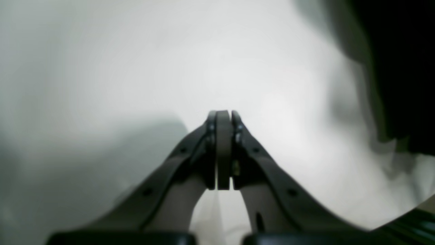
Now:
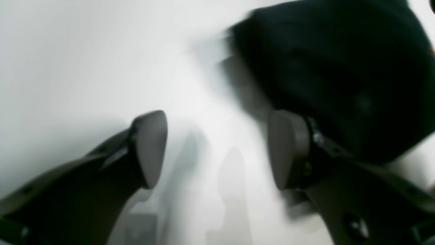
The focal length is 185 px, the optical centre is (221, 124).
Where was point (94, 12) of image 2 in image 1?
out of view
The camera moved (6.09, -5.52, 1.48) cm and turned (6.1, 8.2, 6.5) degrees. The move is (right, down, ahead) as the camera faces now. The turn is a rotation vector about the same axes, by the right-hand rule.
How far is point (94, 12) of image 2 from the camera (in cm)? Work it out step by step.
Same point in image 1: out of view, so can't triangulate
Depth by eye ≈ 15.8 cm
